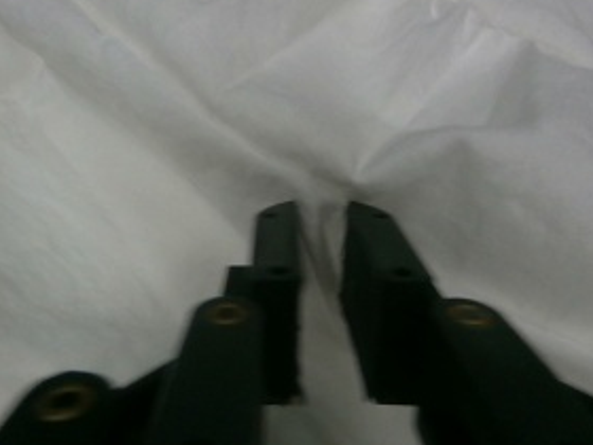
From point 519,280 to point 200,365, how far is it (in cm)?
9.4

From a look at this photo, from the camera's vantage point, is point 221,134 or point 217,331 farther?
point 221,134

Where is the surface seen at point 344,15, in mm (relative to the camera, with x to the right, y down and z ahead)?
(15, -66, 147)

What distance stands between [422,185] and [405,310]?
6.1 centimetres

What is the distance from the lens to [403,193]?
12.8 cm

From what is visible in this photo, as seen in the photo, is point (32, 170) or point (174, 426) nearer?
point (174, 426)

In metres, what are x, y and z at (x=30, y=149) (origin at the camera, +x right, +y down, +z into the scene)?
(-0.077, -0.021, 0.129)

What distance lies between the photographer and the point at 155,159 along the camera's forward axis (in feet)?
0.420

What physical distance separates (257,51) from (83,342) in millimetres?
93

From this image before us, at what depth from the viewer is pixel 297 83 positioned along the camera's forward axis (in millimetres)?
134

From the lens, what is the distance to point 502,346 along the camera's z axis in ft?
0.212

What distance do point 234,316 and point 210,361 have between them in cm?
1.1

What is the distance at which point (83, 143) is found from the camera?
130 millimetres

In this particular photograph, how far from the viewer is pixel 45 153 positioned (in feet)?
0.419

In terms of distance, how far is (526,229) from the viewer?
0.407 feet

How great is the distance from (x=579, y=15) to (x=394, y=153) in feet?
0.438

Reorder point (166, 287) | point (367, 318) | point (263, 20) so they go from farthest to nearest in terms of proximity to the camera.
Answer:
point (263, 20) → point (166, 287) → point (367, 318)

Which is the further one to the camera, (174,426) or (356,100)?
(356,100)

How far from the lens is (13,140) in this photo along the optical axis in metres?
0.130

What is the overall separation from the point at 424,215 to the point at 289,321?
0.218 ft

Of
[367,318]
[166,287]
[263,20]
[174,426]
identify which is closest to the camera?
[174,426]

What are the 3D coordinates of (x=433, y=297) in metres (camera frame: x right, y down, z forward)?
(0.022, 0.012, 0.076)

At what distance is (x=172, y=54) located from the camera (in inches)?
5.27
